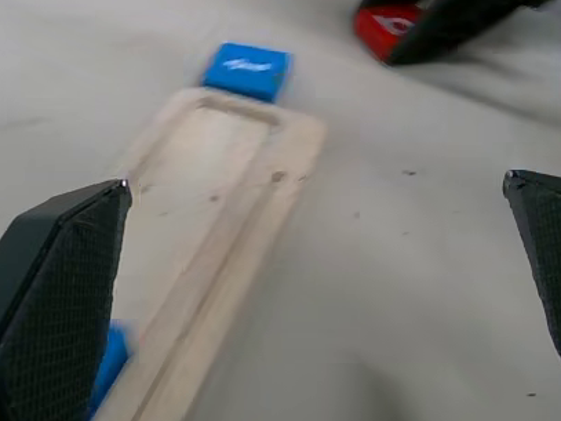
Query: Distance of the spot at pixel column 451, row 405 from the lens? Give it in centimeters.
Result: About 14 cm.
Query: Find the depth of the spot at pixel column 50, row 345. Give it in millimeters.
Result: That's 68 mm.
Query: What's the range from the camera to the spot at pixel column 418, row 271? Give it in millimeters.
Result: I'd estimate 162 mm.
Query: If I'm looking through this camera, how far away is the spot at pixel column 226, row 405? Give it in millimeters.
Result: The camera is 133 mm from the spot at pixel column 226, row 405.
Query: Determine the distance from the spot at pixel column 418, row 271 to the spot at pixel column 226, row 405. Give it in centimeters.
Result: ~7 cm
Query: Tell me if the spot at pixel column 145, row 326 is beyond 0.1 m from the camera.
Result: yes
